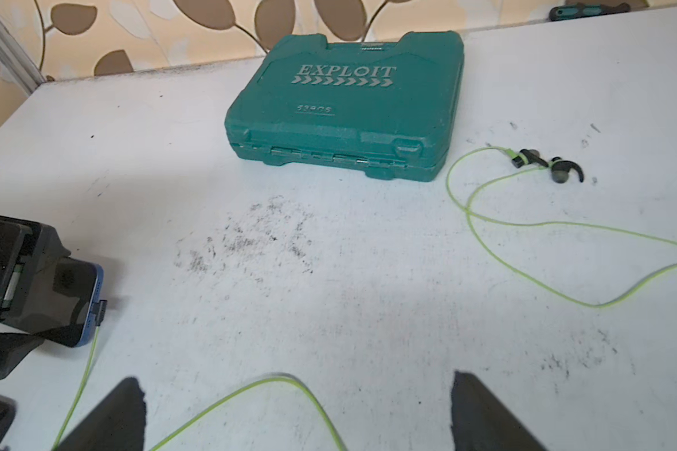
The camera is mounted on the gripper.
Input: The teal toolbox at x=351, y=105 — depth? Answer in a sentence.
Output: It's roughly 41.3 centimetres from the lens.
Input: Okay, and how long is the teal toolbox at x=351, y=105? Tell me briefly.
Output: Maybe 24.9 centimetres.
